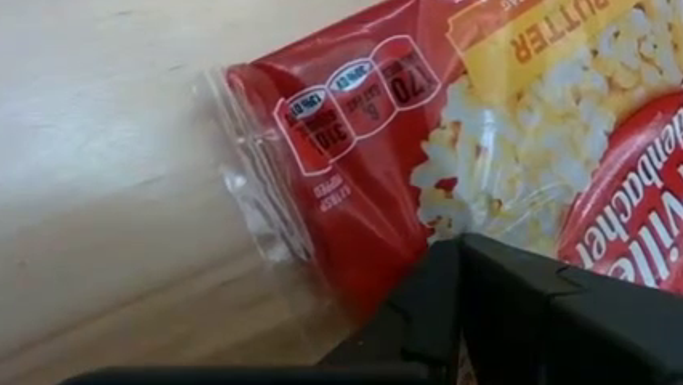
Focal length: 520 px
distance camera pixel <103, 146>
Roughly is fine.

Approximately 0.09 metres.

Distance of pixel <428, 170> from the lens? Roughly is fine.

Its depth is about 0.09 metres.

Could you check if pixel <613, 79> is closer to the camera than 0.2 metres? (yes/no)

Yes

What's the distance from my viewpoint to pixel <380, 21>? Roughly is fine.

I'd estimate 0.09 metres.

How far is pixel <154, 98> from where the picture was taken? Roughly is fine.

0.09 metres or so.

Estimate how far pixel <377, 117> lies from pixel <324, 222> in the physical scene. Roughly is fine.

That's roughly 0.02 metres.

